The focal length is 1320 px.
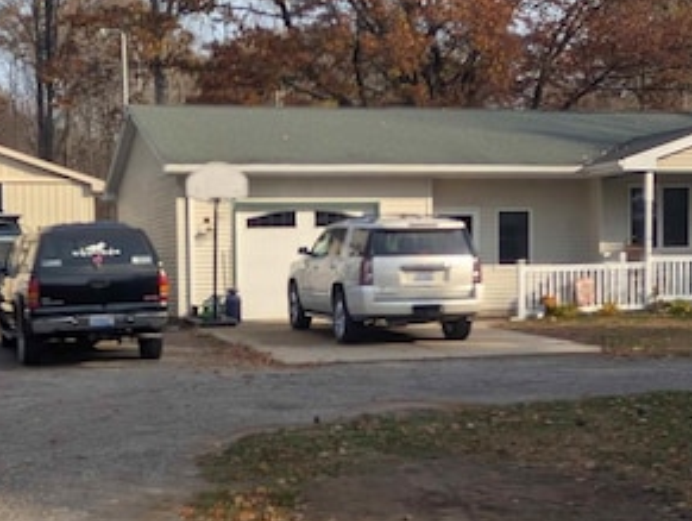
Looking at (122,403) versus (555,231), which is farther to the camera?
(555,231)

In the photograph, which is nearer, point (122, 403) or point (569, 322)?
point (122, 403)

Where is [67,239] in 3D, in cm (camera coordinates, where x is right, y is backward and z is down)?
(-343, -1622, -26)

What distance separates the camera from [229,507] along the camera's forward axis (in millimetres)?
7875

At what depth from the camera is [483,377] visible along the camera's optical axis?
14197 mm

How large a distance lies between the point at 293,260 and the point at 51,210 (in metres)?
7.88

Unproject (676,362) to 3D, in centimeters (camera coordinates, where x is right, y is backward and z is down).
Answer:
(386, -1550, 120)

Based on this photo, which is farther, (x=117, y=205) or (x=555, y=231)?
(x=117, y=205)

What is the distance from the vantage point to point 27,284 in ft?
53.0

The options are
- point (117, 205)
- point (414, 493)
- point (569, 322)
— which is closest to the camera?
point (414, 493)

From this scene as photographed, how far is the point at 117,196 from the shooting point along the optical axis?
3120 cm

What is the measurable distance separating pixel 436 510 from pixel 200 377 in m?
7.58

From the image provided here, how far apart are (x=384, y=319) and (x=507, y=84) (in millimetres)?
22036

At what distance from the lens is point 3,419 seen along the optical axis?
456 inches

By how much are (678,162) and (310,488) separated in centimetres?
1722

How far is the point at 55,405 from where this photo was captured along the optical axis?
40.9 feet

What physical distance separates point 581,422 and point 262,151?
1442 cm

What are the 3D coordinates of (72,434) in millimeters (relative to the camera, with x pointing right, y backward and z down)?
(-2240, -10681, 1419)

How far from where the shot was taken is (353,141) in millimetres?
25120

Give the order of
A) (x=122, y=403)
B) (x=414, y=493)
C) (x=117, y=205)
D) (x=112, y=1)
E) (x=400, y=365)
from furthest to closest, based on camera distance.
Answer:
(x=112, y=1) → (x=117, y=205) → (x=400, y=365) → (x=122, y=403) → (x=414, y=493)

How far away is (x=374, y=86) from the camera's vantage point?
40.2 meters

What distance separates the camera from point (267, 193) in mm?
23719

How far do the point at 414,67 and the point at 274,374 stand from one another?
23.8 meters
